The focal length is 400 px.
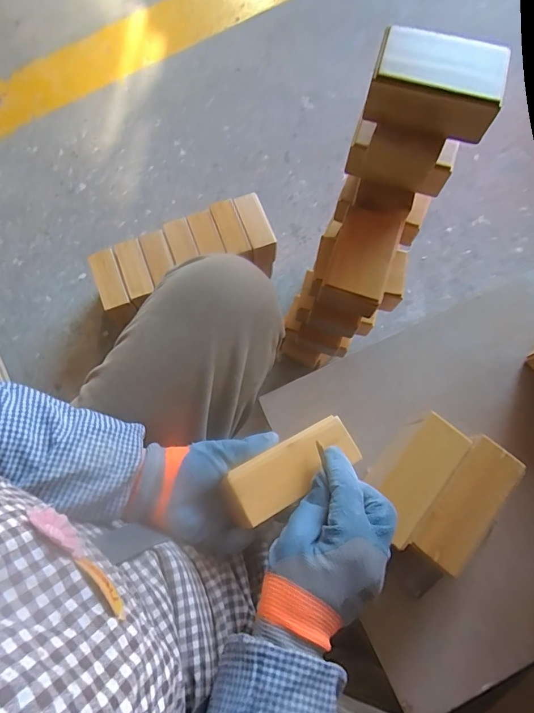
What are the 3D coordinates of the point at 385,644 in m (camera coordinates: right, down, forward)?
(0.121, 0.295, 0.411)

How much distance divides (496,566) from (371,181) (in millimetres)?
482

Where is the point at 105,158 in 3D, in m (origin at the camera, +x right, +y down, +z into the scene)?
(-0.417, -0.511, 1.035)

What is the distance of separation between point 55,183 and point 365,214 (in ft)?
2.81

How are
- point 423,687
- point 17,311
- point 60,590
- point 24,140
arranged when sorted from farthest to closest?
point 24,140, point 17,311, point 423,687, point 60,590

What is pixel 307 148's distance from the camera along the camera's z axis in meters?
1.04

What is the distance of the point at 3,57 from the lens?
4.113 feet

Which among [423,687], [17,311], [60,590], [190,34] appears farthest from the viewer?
[190,34]

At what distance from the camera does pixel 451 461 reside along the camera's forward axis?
0.38 m

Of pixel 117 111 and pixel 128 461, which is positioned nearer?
pixel 128 461

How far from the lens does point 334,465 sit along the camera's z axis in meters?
0.34

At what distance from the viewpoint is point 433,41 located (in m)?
0.40

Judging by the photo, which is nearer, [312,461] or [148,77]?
[312,461]

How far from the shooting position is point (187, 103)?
3.598ft

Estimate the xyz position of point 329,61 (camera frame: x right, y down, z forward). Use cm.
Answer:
(16.9, -80.3, 109.5)

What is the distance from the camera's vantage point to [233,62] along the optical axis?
3.743 feet

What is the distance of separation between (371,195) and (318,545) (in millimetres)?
444

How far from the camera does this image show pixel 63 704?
154mm

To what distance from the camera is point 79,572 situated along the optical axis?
21.0 centimetres

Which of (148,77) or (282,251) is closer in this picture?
(282,251)

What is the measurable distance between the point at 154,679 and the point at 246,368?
0.27 metres

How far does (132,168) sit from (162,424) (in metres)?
0.87

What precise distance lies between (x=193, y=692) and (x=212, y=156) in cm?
106.8
